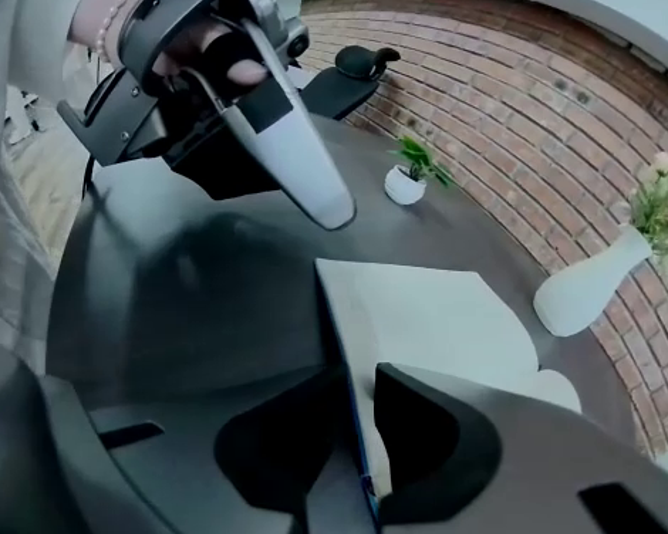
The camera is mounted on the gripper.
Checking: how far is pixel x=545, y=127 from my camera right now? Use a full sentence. The camera's distance to pixel x=545, y=127 comes out to 346 mm.
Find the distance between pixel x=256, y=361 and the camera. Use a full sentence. In camera coordinates, pixel x=256, y=361 has a depth of 118 mm.
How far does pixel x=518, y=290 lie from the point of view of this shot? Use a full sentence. From the look of it, pixel x=518, y=290 is 284 mm from the camera.
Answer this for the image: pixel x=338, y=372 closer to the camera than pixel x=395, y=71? Yes
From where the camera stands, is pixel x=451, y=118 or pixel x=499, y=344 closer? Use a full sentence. Looking at pixel x=451, y=118 and pixel x=499, y=344, what sits nearer the lens is pixel x=499, y=344.
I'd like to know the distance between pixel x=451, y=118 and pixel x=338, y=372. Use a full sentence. A straight line from pixel x=451, y=118 to pixel x=338, y=372 would be 814 mm long.
